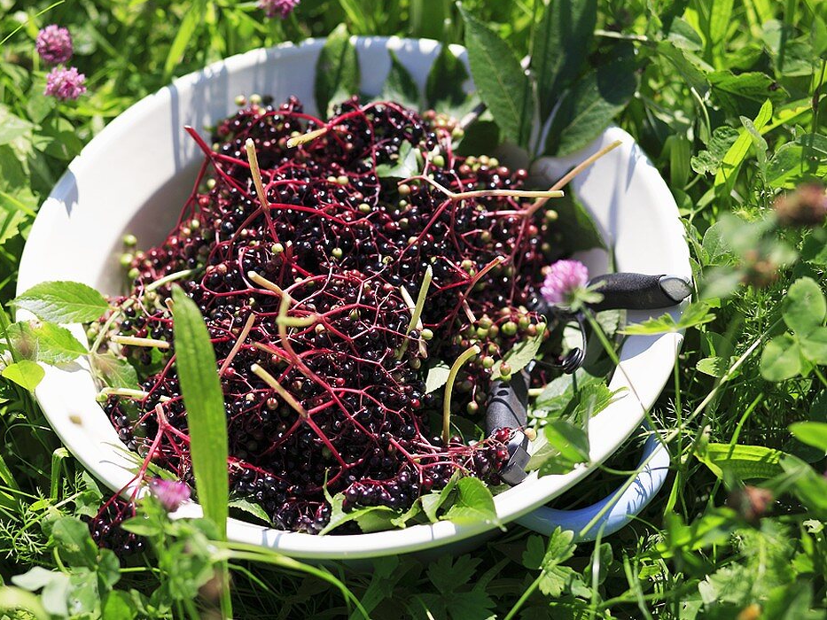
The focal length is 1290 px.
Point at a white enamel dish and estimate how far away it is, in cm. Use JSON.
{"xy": [159, 189], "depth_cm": 78.6}
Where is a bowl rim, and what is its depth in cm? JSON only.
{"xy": [378, 538], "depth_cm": 62.0}
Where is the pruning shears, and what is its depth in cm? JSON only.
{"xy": [518, 387], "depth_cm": 72.1}
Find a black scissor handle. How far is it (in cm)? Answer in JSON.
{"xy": [638, 290], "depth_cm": 68.7}
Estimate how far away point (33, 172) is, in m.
0.833
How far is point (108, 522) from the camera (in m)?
0.658
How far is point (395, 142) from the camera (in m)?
0.755
